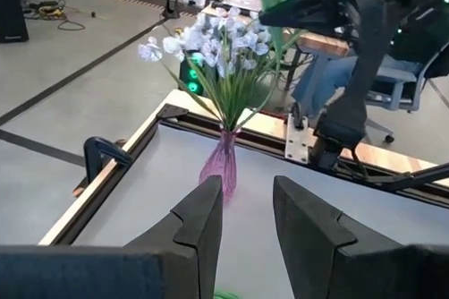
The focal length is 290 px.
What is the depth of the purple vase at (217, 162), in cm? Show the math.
Physical span ≈ 5.2 cm
Edges: (207, 159), (236, 169)
Span in pixels = sqrt((236 - 207)^2 + (169 - 159)^2) = 31 px
Depth = focal length * physical span / span in pixels = 290 * 5.2 / 31 = 48.6 cm
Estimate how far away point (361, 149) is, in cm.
72.7
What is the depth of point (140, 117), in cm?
230.9
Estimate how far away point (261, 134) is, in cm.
69.1
